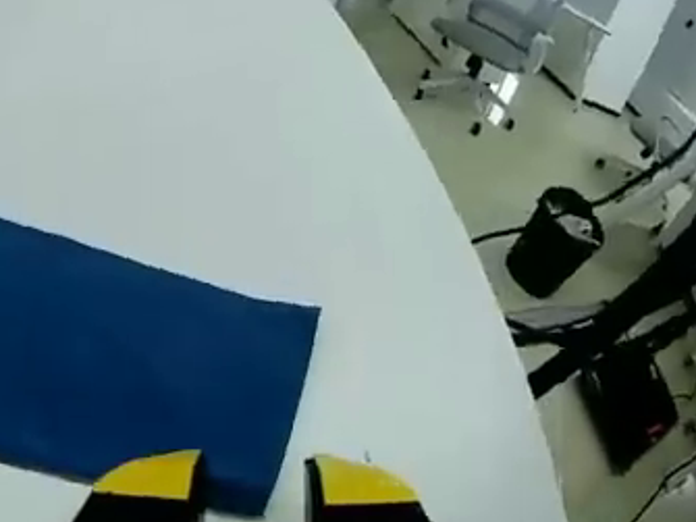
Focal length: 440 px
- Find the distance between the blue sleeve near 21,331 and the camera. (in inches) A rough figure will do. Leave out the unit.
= 6
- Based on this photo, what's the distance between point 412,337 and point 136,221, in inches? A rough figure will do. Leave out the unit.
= 6
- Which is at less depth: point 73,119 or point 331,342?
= point 331,342
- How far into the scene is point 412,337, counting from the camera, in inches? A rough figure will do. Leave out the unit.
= 8
